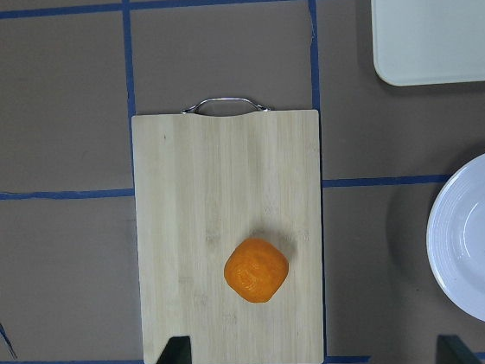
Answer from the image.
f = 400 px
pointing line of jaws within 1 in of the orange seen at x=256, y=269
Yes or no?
no

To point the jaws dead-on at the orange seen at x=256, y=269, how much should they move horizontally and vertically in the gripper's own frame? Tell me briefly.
You'd move 1.5 in left and 2.1 in down.

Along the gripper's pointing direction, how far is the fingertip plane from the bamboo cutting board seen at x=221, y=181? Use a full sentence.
Looking down the gripper's axis, the fingertips are behind the bamboo cutting board seen at x=221, y=181 by 14.5 in.

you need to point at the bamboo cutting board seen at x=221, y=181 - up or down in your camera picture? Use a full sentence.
In the camera picture, the jaws need to travel toward the bamboo cutting board seen at x=221, y=181 by going up.

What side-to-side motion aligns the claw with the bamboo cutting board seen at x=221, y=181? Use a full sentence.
I need to move sideways to line up with the bamboo cutting board seen at x=221, y=181, and the move is 3.4 in left.

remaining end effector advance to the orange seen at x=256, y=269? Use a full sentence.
The along-axis distance from the fingertips to the orange seen at x=256, y=269 works out to 11.8 in.

